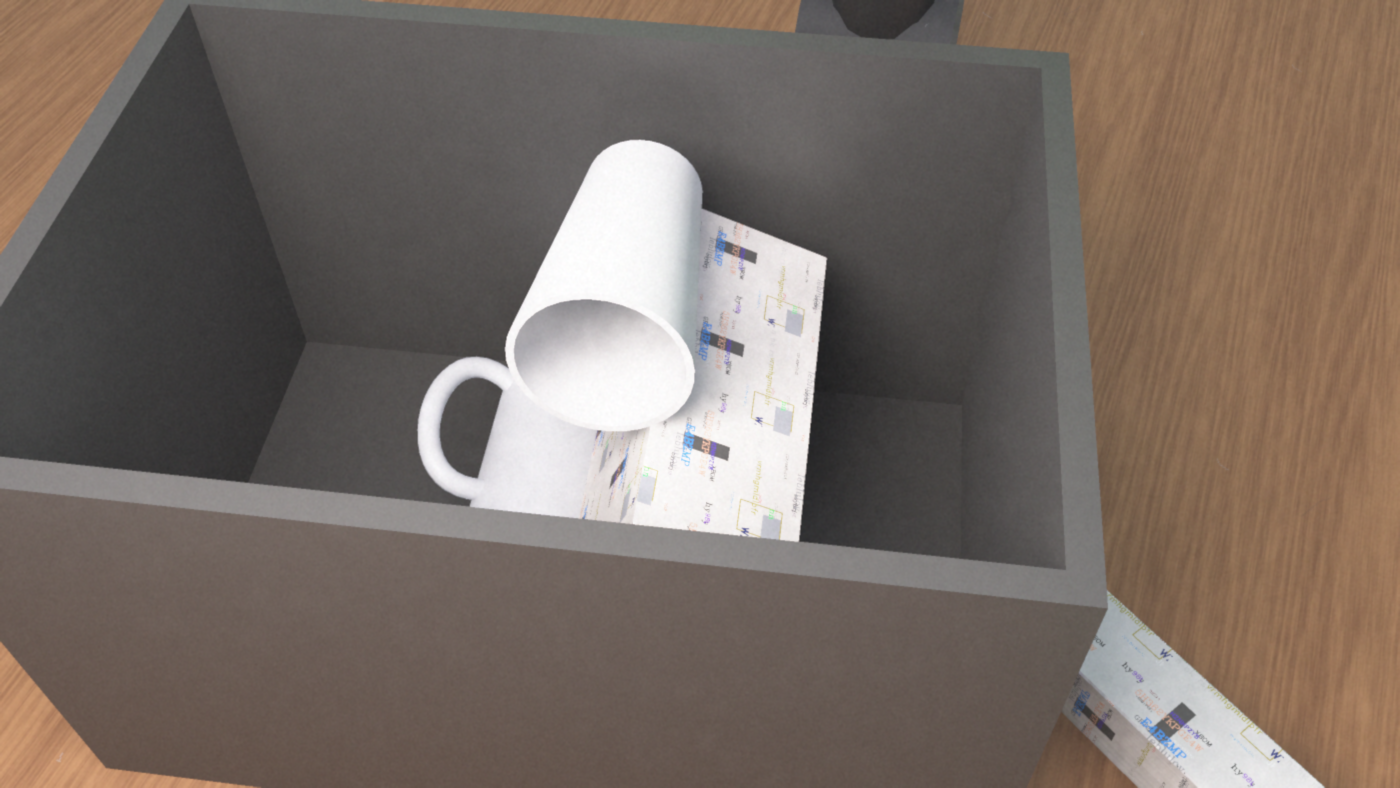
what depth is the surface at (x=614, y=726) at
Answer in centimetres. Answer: Estimated at 48.8 cm.
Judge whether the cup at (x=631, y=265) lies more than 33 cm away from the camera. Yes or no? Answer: Yes
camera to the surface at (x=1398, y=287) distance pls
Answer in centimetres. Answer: It's 76.6 cm away.
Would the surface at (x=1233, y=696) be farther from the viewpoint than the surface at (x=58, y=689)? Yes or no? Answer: Yes
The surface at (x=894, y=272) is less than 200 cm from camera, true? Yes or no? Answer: Yes
